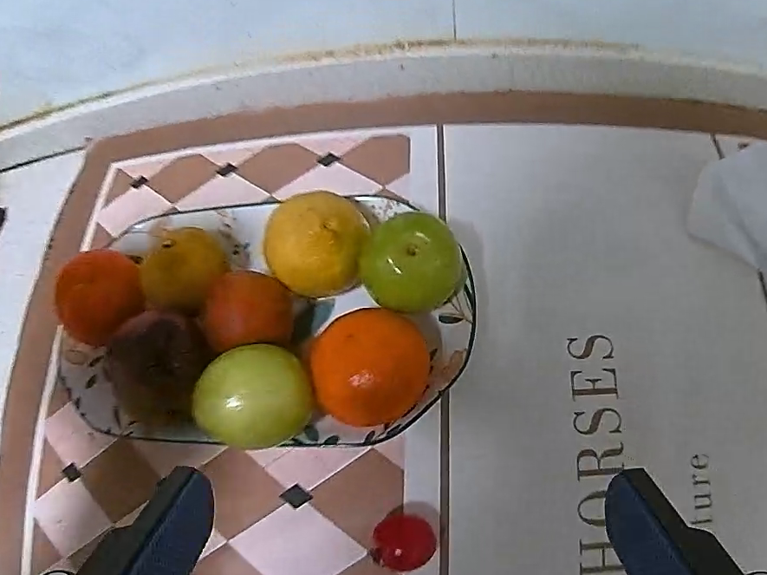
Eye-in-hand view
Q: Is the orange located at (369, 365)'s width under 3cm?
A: No
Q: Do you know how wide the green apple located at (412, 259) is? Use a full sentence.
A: The span of the green apple located at (412, 259) from edge to edge is 5cm.
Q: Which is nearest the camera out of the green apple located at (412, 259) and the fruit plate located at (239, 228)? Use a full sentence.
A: In the comparison between the green apple located at (412, 259) and the fruit plate located at (239, 228), the closer to the camera is the green apple.
